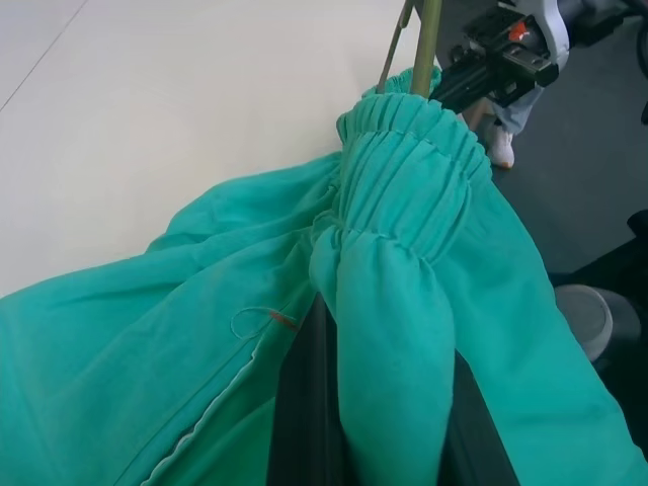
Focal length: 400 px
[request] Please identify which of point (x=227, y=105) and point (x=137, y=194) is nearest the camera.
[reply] point (x=137, y=194)
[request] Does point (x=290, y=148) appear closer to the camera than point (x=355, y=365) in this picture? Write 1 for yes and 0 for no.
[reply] 0
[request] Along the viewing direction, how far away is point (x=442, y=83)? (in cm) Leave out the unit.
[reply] 26.5
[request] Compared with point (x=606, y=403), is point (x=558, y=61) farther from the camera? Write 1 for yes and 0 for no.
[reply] 1
